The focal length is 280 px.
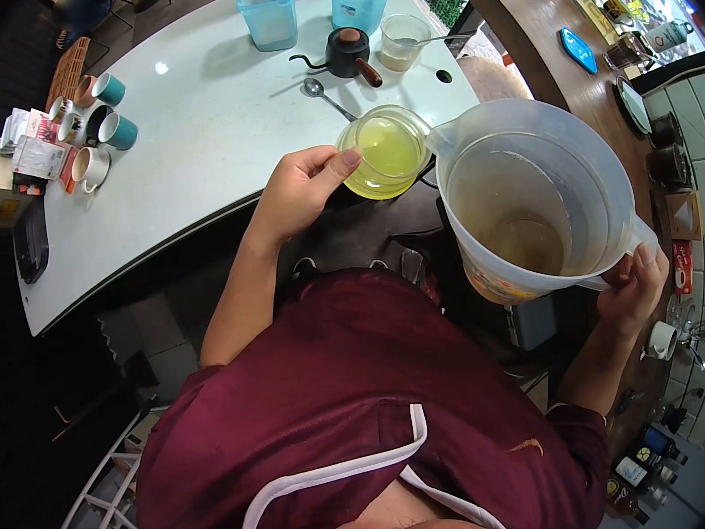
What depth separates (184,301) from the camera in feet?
4.78

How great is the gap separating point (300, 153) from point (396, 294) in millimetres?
232

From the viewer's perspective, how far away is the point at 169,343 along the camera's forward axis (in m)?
1.44

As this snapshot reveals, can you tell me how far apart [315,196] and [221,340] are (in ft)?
0.64

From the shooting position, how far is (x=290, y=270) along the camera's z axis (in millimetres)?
1395

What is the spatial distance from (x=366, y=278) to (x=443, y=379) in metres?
0.23

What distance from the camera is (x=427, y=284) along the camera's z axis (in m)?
1.20

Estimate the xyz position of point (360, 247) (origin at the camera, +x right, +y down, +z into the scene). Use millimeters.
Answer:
(44, -87, 1442)

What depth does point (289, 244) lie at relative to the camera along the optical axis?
4.654 feet

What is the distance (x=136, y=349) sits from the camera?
128.5 cm

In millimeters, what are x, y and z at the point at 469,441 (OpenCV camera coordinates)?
(83, 125, 154)

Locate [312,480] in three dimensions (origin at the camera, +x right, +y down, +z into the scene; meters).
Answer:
(-0.021, 0.108, 0.107)

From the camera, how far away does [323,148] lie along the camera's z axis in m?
0.25

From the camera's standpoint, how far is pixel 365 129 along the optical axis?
37.1 cm

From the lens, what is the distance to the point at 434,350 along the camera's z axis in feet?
0.89

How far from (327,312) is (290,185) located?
15.3cm
